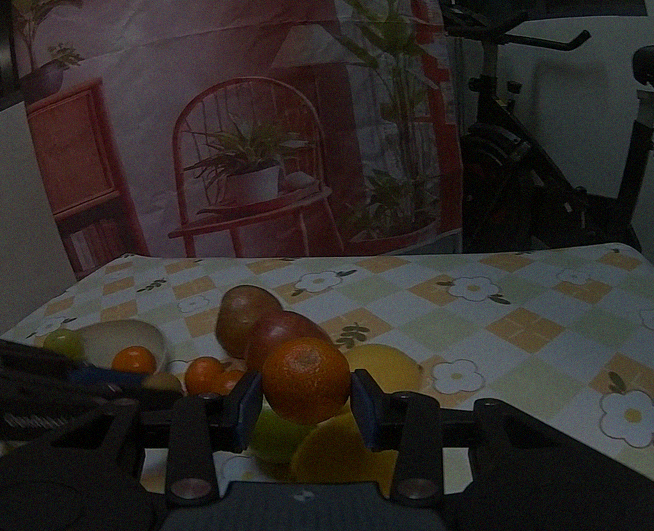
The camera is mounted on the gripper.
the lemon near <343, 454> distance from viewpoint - 16.5 cm
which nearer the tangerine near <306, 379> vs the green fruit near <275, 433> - the tangerine
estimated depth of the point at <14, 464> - 4.6 cm
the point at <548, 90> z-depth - 116.8 cm
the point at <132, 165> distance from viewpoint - 82.5 cm
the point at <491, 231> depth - 131.6 cm
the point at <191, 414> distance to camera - 8.3 cm
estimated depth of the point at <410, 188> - 119.7 cm
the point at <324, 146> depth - 103.7 cm
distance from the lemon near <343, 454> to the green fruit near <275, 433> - 5.5 cm
